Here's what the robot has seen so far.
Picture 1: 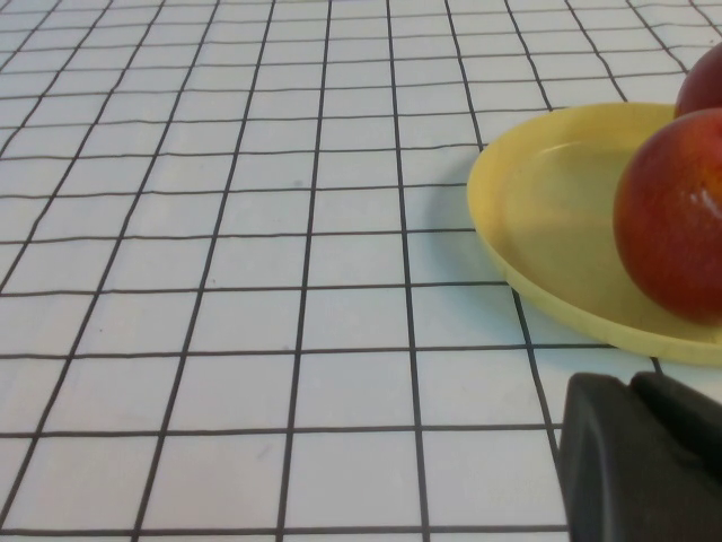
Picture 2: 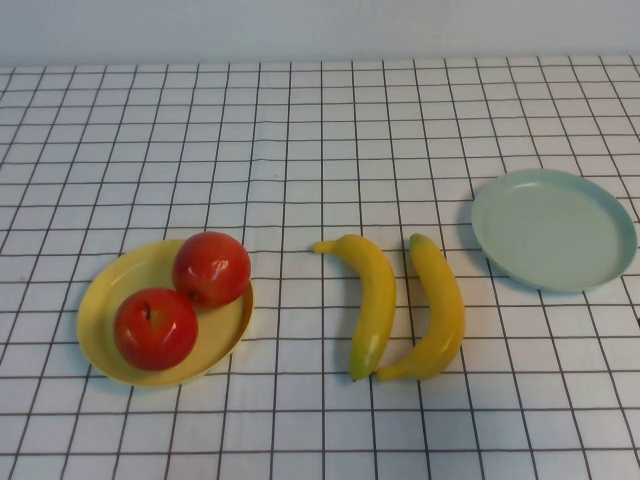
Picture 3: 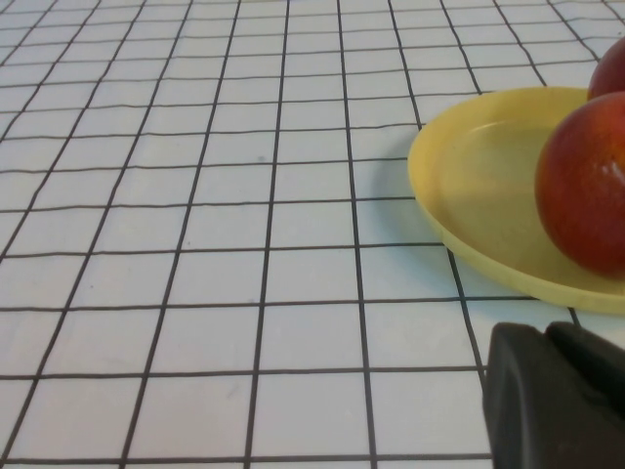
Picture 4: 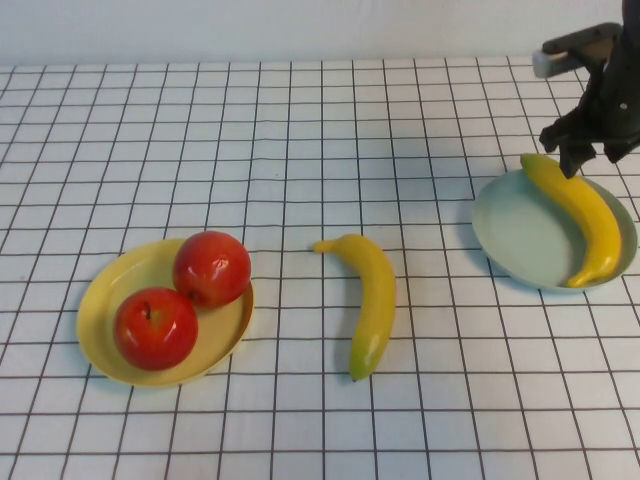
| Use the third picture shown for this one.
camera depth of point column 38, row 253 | 31.8 centimeters |
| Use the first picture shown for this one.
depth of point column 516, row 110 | 42.1 centimeters |
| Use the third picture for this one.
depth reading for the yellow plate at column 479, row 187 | 33.5 centimeters |
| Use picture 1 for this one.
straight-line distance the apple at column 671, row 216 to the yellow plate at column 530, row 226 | 9.1 centimeters |
